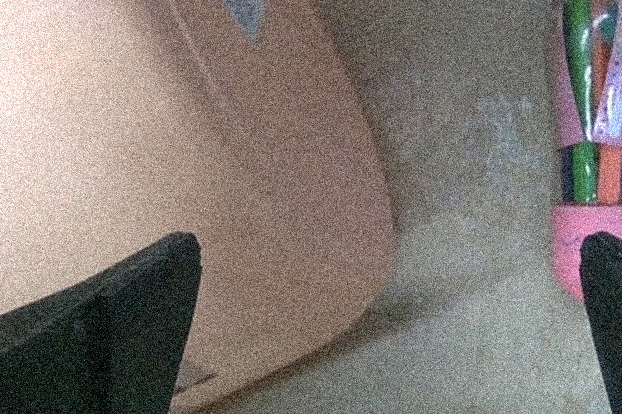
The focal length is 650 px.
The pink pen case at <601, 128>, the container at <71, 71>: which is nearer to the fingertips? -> The container.
